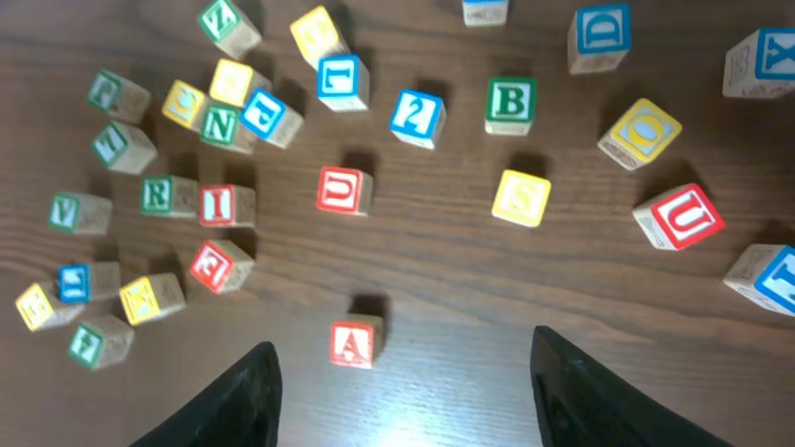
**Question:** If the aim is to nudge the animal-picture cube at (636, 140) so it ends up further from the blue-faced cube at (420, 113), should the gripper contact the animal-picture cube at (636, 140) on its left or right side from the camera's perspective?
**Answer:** left

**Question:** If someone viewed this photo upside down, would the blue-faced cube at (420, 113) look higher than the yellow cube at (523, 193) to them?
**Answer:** no

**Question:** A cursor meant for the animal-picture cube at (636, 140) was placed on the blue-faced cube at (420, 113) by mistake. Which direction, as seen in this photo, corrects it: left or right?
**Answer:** right

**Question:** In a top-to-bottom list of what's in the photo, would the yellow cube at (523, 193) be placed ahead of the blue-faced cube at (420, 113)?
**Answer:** no

